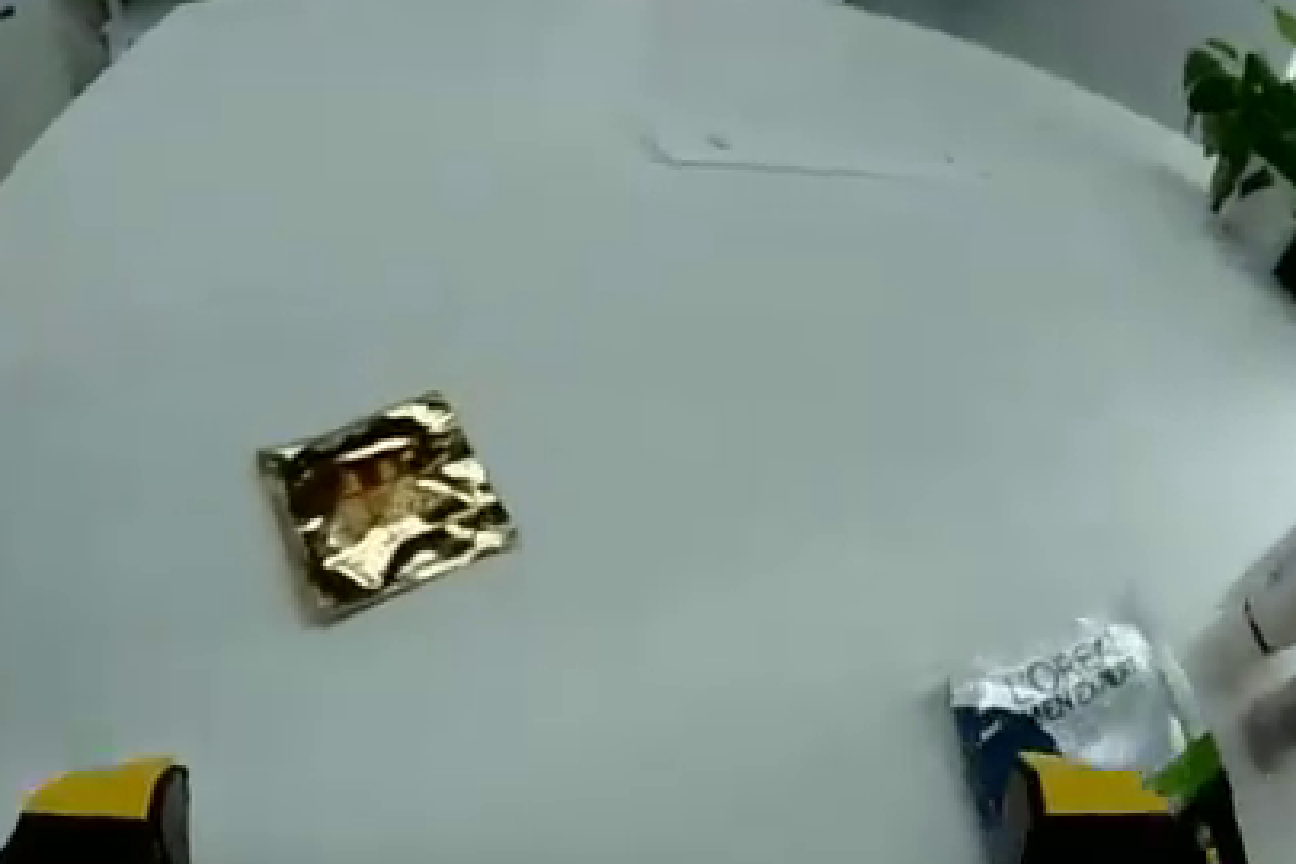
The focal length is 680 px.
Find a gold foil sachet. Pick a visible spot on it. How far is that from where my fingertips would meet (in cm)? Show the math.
Where the fingertips would meet: pixel (580, 723), depth ≈ 12.4 cm
Gold foil sachet: pixel (382, 504), depth ≈ 18.9 cm
Forward = object depth − fingertip depth = 18.9 − 12.4 = 6.5 cm
Right of the fingertips ≈ -5.9 cm
Down from the fingertips ≈ -3.8 cm
Straight-line distance = √(forward² + right² + down²) = √(6.5² + (-5.9)² + (-3.8)²) = 9.6 cm
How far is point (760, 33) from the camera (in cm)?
57.2
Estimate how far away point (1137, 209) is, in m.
0.479
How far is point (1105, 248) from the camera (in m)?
0.385
